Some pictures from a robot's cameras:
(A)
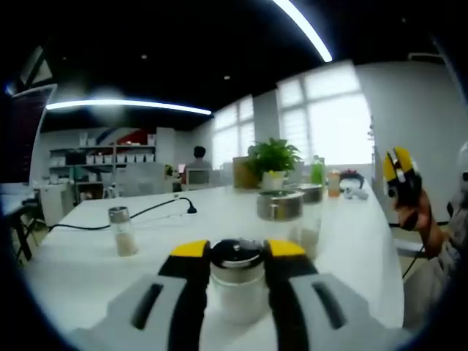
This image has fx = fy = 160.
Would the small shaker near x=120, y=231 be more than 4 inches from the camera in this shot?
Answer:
yep
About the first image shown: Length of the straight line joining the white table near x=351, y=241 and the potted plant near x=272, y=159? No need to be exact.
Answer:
roughly 32 inches
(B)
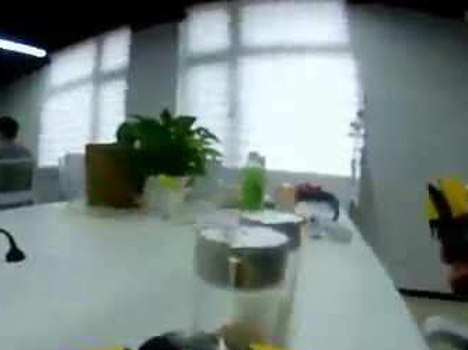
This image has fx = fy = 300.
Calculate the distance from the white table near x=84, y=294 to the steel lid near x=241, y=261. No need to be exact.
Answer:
roughly 10 inches
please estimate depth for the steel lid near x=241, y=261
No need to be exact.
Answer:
roughly 6 inches
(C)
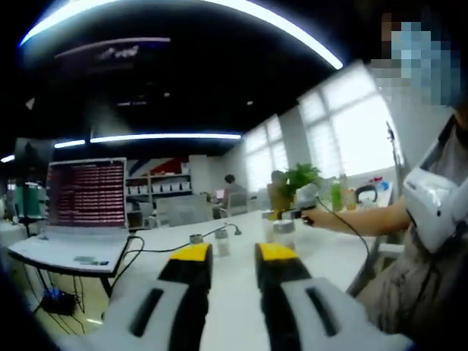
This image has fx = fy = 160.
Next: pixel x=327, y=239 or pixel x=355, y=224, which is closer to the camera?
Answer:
pixel x=355, y=224
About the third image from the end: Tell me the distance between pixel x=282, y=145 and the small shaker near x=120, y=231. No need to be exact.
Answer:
roughly 41 inches
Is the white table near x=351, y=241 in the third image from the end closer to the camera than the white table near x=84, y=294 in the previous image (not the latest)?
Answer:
yep
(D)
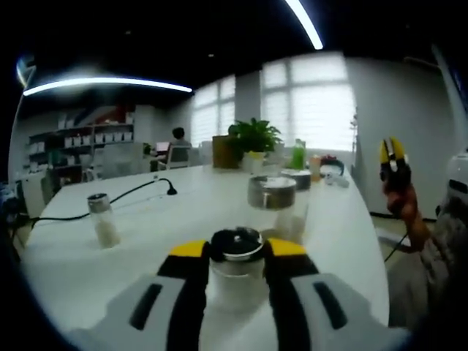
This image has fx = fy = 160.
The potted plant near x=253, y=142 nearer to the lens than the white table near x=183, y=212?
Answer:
nope
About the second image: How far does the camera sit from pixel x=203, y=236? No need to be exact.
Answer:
roughly 6 inches
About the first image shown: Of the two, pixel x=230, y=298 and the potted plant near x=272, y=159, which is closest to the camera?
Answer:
pixel x=230, y=298
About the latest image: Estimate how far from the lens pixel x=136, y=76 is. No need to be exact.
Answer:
roughly 100 inches
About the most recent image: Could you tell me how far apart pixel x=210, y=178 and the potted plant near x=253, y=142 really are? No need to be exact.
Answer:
roughly 15 inches
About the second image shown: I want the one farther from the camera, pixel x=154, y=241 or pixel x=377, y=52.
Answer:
pixel x=377, y=52
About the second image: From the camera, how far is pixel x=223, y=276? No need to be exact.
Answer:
roughly 6 inches
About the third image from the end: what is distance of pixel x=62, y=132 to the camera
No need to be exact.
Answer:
roughly 135 inches
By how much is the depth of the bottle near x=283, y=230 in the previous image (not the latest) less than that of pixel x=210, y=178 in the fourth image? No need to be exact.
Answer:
18 inches
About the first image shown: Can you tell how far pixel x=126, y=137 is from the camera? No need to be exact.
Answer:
roughly 152 inches
